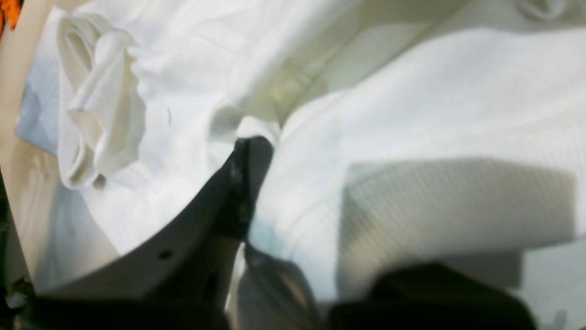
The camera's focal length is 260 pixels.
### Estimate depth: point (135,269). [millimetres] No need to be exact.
52mm

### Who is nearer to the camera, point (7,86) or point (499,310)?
Point (499,310)

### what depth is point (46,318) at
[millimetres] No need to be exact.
36mm

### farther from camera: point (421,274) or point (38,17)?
Point (38,17)

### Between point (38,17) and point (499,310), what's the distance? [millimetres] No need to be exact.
556mm

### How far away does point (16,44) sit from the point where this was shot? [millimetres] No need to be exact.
413mm

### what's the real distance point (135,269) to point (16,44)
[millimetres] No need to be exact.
602mm

